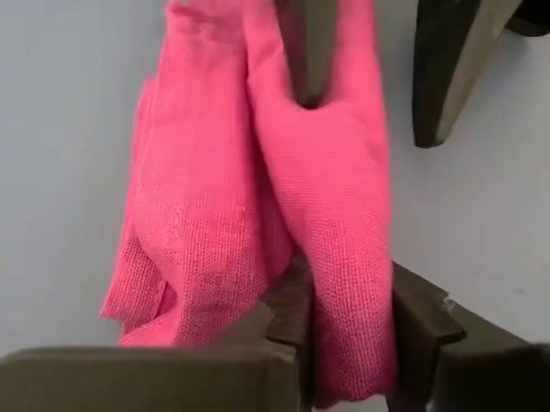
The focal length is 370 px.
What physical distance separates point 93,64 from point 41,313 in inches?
3.35

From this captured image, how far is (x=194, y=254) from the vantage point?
0.10m

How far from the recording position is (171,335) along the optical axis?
98 mm

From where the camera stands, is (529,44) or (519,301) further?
(529,44)

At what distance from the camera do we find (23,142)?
127 millimetres

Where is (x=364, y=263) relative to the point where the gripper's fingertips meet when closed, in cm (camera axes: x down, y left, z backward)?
(-0.8, -0.1, 3.0)

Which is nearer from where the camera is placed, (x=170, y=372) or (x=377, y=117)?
(x=170, y=372)

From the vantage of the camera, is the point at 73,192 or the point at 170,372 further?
the point at 73,192

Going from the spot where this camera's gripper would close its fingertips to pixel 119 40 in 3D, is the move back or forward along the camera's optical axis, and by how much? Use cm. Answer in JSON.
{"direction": "forward", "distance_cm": 3.2}

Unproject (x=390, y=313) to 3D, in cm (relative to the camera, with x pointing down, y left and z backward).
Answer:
(2.3, -2.4, -7.6)

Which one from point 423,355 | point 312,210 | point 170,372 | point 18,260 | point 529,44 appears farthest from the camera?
point 529,44

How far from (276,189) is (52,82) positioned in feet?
0.31

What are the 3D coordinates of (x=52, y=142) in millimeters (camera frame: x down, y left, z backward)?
(-21, 73, -128)

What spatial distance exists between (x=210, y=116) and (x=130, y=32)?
0.199ft

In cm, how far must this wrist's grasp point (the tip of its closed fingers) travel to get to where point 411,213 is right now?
3.9

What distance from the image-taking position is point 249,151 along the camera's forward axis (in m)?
0.11

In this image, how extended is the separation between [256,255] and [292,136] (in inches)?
1.29

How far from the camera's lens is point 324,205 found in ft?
0.28

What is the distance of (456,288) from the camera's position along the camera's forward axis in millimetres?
119

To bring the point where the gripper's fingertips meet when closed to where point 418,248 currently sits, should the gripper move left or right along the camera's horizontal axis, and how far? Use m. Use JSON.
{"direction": "right", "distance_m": 0.030}

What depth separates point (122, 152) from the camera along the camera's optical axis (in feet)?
0.42

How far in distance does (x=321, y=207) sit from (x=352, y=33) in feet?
0.17

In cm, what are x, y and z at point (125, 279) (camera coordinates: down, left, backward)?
(2.1, 4.3, -11.1)

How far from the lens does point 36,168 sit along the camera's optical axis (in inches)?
4.92

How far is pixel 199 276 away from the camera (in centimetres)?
9.5

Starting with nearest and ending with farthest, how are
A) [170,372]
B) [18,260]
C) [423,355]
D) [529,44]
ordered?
[170,372] < [423,355] < [18,260] < [529,44]

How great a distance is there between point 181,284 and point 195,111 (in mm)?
51
